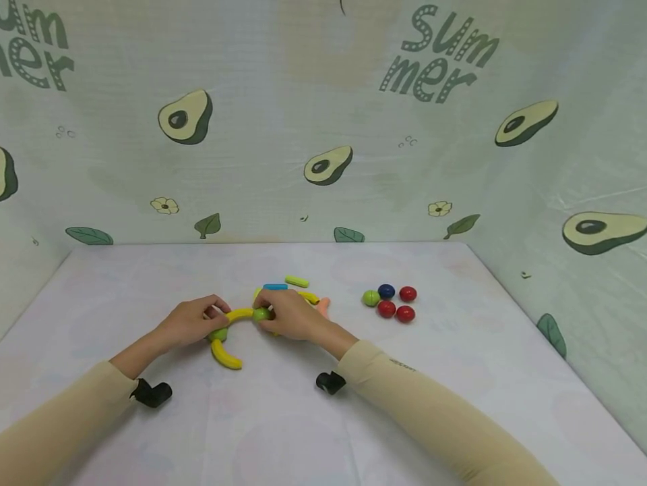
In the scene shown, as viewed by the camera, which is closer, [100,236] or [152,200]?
[152,200]

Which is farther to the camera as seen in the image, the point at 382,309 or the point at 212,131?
the point at 382,309

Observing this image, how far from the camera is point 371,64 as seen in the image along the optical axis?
1.610 feet

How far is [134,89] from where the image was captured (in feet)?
1.462

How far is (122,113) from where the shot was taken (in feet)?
1.548

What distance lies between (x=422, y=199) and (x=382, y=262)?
184 mm

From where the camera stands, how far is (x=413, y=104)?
55.7 cm

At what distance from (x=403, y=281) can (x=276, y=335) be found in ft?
1.061

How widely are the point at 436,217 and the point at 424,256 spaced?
11.0 centimetres

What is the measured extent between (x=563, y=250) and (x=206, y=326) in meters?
0.636

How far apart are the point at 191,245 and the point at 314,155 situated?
40.3cm

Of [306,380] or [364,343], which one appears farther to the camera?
[306,380]

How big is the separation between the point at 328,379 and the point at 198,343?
0.766 ft

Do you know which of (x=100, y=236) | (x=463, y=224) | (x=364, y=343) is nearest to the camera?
(x=364, y=343)

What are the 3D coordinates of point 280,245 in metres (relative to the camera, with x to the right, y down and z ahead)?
(-0.111, 0.007, 0.785)

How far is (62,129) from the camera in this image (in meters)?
0.486

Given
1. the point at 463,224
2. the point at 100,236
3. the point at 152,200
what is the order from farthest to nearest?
the point at 463,224 → the point at 100,236 → the point at 152,200

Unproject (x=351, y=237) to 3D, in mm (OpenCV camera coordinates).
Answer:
(70, -15, 795)

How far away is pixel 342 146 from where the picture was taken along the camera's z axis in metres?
0.592

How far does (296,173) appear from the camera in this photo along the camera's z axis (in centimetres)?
61.9

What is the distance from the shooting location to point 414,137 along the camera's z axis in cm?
61.0

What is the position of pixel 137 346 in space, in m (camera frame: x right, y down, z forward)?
(-0.260, 0.161, 0.406)

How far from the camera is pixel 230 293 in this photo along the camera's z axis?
610 millimetres
